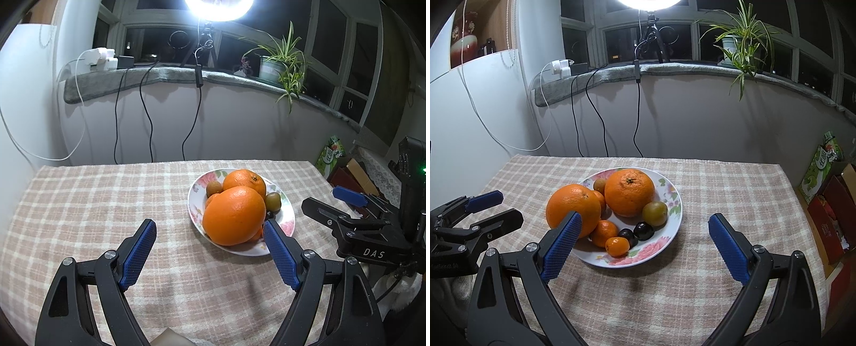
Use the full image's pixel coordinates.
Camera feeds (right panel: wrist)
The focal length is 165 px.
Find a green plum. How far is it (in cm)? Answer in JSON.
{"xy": [655, 213], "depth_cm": 19.8}
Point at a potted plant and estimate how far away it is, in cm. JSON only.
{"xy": [736, 48], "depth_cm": 26.0}
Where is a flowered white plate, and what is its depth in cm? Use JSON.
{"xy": [674, 213], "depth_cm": 21.0}
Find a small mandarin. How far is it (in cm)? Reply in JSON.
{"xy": [605, 233], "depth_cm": 18.3}
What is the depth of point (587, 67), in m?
0.471
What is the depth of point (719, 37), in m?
0.315
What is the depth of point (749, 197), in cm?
24.5
